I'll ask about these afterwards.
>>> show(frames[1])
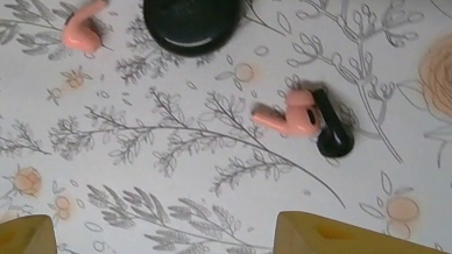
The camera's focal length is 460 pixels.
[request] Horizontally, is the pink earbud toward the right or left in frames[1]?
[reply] left
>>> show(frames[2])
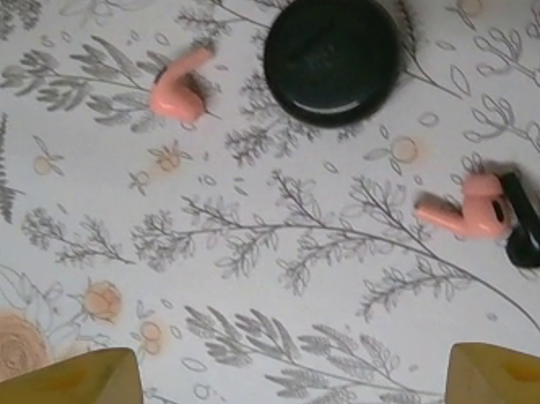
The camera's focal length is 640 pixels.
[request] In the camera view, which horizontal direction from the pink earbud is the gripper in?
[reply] right
